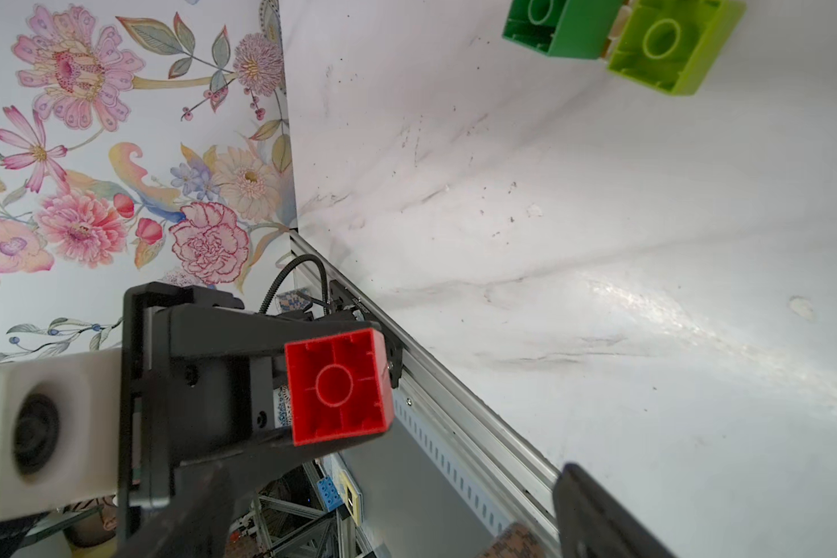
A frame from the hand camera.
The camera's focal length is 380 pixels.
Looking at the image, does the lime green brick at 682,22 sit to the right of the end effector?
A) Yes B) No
A
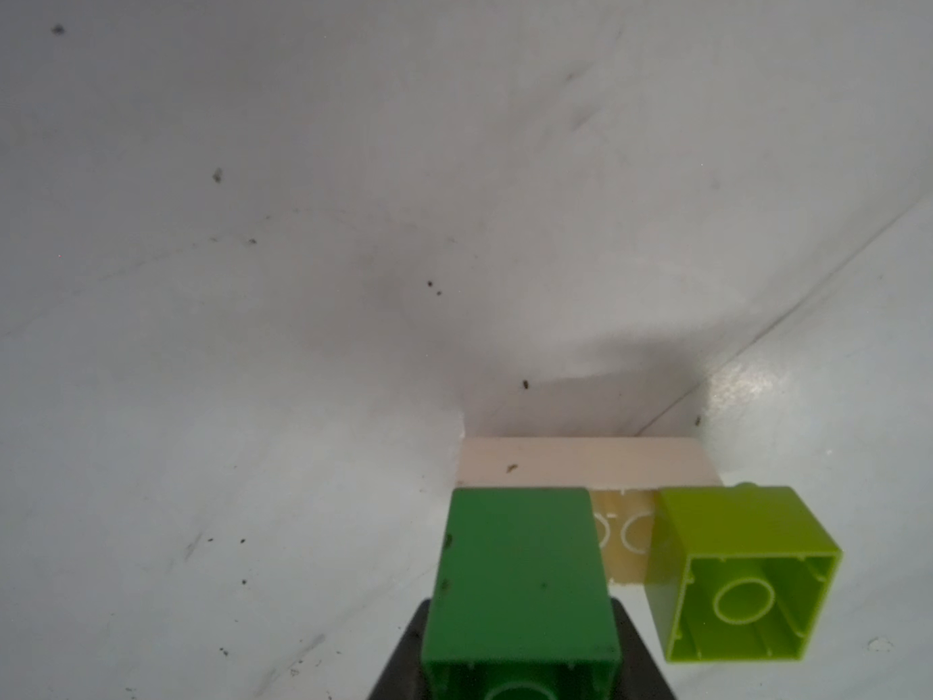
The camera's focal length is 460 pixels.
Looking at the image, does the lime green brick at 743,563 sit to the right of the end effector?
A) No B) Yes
B
